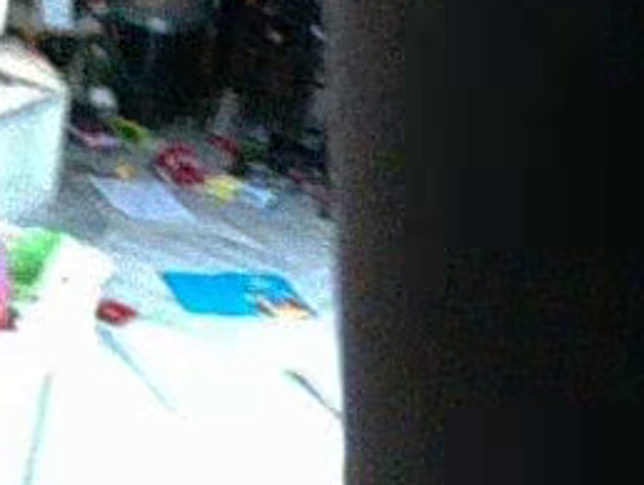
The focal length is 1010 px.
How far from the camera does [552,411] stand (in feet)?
0.195

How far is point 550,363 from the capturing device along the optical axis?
59 mm

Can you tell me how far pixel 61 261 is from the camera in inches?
43.89

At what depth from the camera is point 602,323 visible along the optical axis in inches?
2.25

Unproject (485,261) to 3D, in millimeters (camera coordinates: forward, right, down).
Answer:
(59, 10, 1)

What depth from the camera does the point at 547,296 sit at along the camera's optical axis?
0.058 m

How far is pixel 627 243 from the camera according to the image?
0.056m

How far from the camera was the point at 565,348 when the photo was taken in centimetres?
5.8

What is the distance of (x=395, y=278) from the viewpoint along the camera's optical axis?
0.063 m

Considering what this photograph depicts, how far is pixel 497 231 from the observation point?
5.8 centimetres

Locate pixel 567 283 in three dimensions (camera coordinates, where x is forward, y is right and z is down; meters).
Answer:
(0.057, 0.014, 0.002)
